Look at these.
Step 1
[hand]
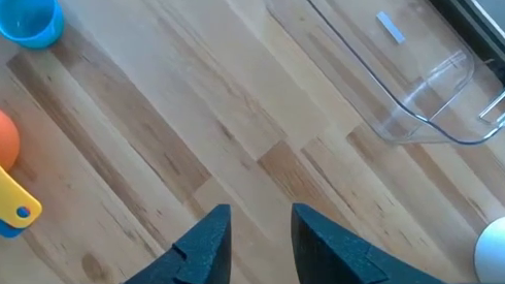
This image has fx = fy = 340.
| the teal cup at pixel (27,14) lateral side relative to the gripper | Left |
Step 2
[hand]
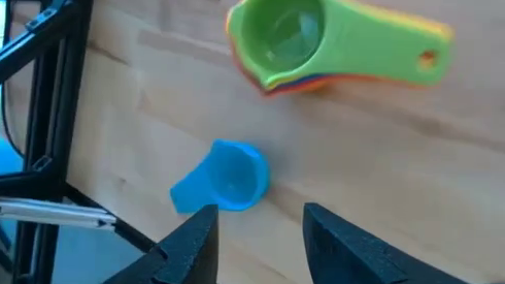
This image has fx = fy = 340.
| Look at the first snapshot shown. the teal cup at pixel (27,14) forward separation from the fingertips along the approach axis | 11 in |
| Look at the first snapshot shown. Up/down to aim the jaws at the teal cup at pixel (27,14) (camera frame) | Up |
